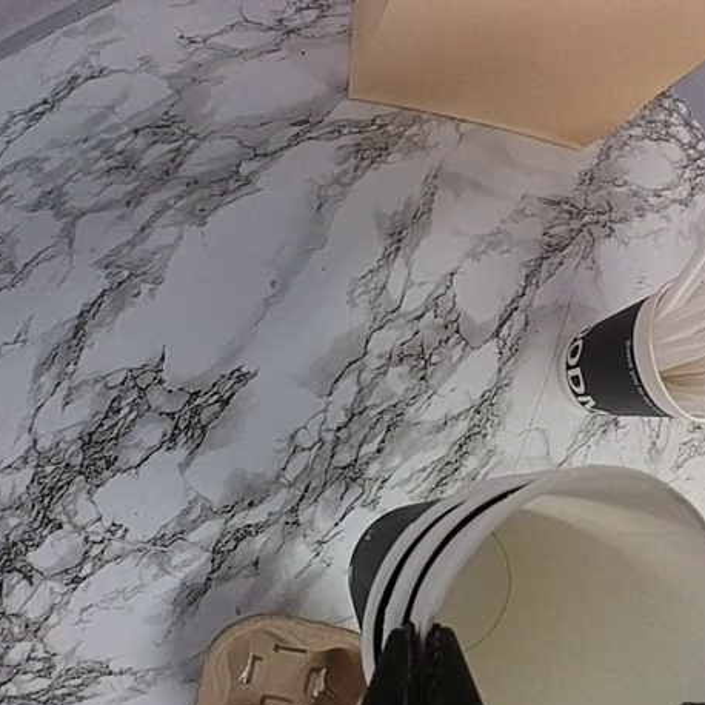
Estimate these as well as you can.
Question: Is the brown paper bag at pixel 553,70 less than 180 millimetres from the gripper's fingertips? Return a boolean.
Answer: False

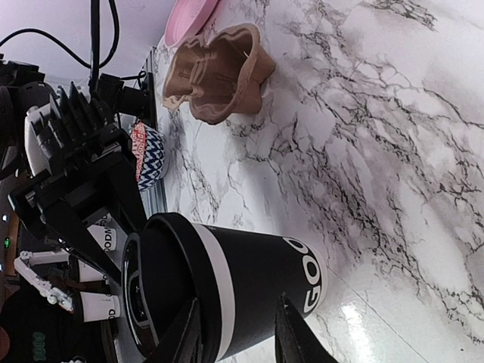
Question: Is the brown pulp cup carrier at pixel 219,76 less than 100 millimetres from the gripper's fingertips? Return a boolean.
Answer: False

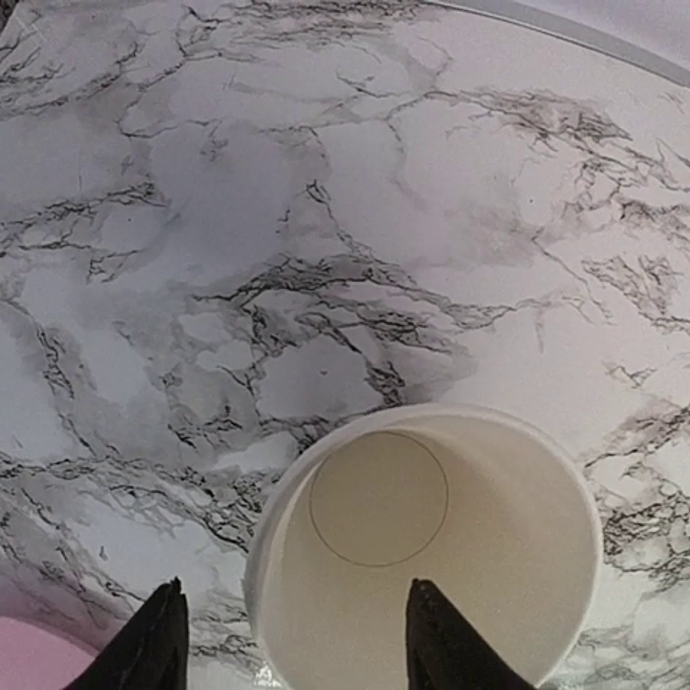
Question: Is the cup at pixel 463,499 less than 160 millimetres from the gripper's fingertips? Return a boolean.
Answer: True

